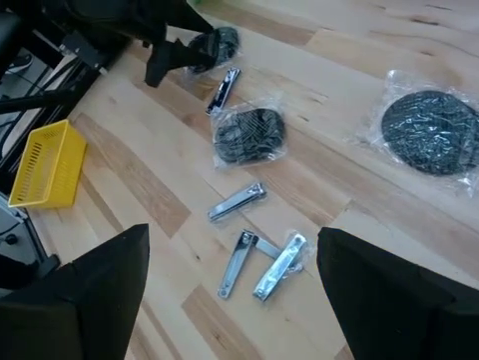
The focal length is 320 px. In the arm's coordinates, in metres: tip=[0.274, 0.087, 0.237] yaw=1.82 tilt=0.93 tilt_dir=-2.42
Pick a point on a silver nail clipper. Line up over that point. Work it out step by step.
Silver nail clipper: pixel (223, 88)
Spot straight below the gripper: (351, 297)
Error right in the image ≈ -0.121 m
Error up in the image ≈ 0.290 m
Image right, in the arm's axes = (cos(yaw), sin(yaw)) = (cos(1.82), sin(1.82)) = (-0.247, 0.969)
Image up, in the arm's axes = (-sin(yaw), cos(yaw)) = (-0.969, -0.247)
Move = error right × image right + error up × image up = -0.121 × (-0.247, 0.969) + 0.290 × (-0.969, -0.247) = (-0.251, -0.189) m
New position = tip + move = (0.274, 0.087) + (-0.251, -0.189) = (0.023, -0.102) m
Length of the move = √((-0.251)² + (-0.189)²) = 0.314 m
Lined up before moving (within 0.02 m)? 0.314 ≥ 0.02, so no
